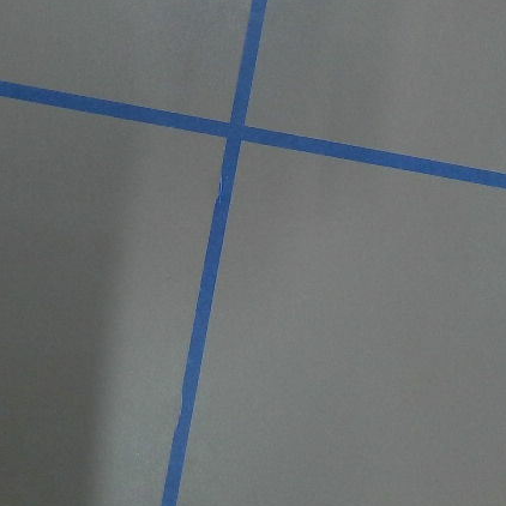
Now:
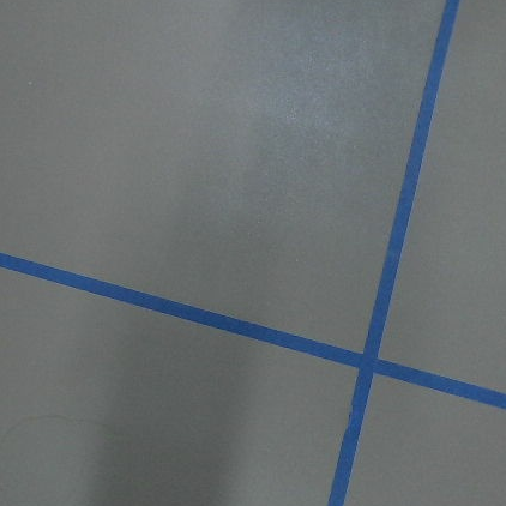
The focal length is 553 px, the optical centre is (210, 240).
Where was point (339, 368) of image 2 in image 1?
[207, 139]
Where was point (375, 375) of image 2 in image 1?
[243, 143]
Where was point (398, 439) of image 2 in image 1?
[267, 200]
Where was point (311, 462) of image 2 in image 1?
[186, 230]
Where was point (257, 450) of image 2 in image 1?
[133, 225]
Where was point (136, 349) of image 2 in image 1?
[0, 139]
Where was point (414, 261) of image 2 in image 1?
[277, 25]
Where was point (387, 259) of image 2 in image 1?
[250, 25]
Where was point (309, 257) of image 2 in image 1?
[171, 29]
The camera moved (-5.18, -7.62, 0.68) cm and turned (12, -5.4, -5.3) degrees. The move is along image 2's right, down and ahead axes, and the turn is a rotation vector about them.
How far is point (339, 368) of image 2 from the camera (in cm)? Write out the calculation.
Match in image 1: (207, 139)
Lens distortion: small
With the camera's turn undone = (207, 139) rotated by (-12, 5.4, 5.3) degrees = (263, 258)
Parallax in y = 258 − 368 = -110 px
Pixels from centre = 258 − 240 = 18 px
Depth = (focal length × move down − pixels from centre × move ahead) / parallax = (553 × (-7.62) − 18 × 0.68) / (-110) = (-4213.86 − 12.24) / (-110) = -4226.1 / (-110) = 38.4 cm
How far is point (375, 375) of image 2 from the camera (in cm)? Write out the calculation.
Match in image 1: (243, 143)
Lens distortion: small
With the camera's turn undone = (243, 143) rotated by (-12, 5.4, 5.3) degrees = (299, 265)
Parallax in y = 265 − 375 = -110 px
Pixels from centre = 265 − 240 = 25 px
Depth = (focal length × move down − pixels from centre × move ahead) / parallax = (553 × (-7.62) − 25 × 0.68) / (-110) = (-4213.86 − 17) / (-110) = -4230.86 / (-110) = 38.5 cm
